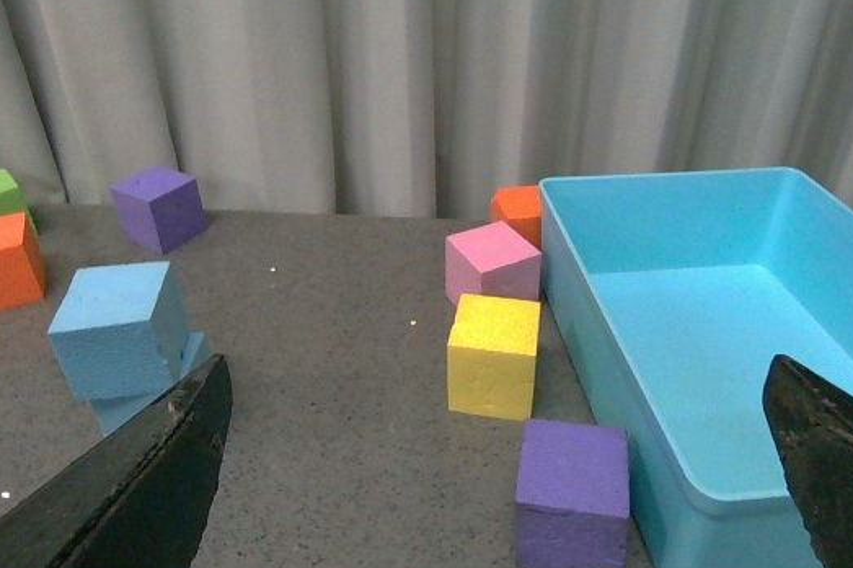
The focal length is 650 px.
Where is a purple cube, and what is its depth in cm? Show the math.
Position in the image: (573, 497)
Edges: (516, 497), (628, 507)
Span in pixels = √((628 - 516)² + (507 - 497)²) = 112 px
Real span ≈ 5.7 cm
Distance from the camera = focal length · real span / span in pixels = 650 · 5.7 / 112 = 33.1 cm
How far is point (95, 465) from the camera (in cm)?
7.3
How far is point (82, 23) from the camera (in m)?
0.610
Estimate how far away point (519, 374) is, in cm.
43.6
